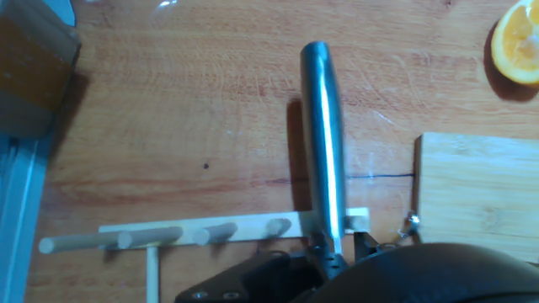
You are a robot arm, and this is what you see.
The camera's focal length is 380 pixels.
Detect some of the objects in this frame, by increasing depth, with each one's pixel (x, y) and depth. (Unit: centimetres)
1. wooden cutting board: [483, 191], 28.9 cm
2. brown cardboard box: [39, 52], 29.7 cm
3. orange half: [514, 45], 30.0 cm

